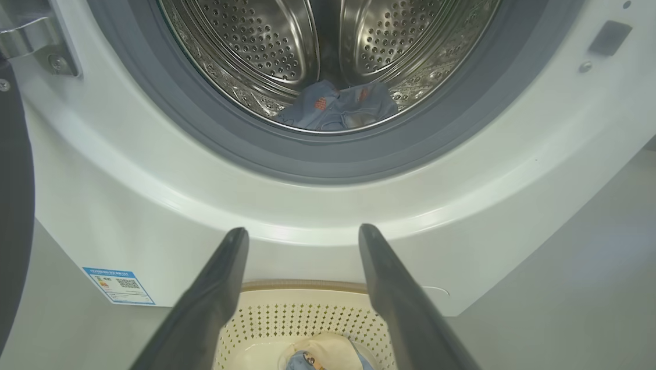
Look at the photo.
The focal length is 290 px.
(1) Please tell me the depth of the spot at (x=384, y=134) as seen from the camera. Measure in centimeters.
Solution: Approximately 29.2 cm
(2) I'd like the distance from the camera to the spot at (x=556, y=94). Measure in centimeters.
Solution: Approximately 23.3 cm
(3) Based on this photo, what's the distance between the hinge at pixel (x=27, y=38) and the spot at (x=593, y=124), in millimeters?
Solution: Approximately 425 mm
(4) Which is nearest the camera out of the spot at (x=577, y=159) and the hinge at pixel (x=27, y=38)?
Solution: The hinge at pixel (x=27, y=38)
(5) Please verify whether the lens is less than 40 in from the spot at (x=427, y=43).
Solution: Yes
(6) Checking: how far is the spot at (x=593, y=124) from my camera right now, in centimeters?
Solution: Approximately 24.1 cm
